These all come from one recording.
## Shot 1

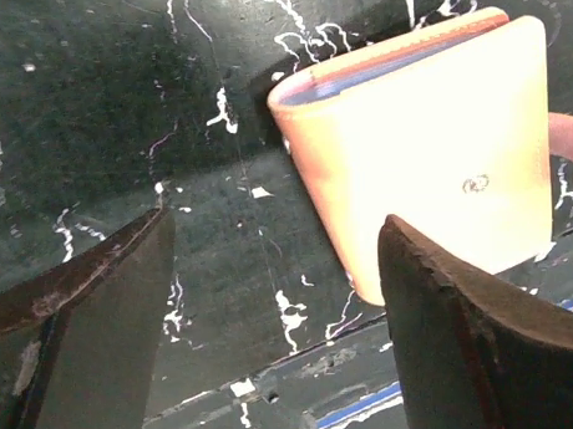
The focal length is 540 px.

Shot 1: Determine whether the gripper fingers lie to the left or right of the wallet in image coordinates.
Left.

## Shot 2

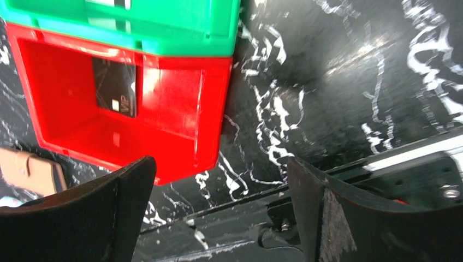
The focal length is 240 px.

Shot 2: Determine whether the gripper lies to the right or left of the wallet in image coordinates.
Right.

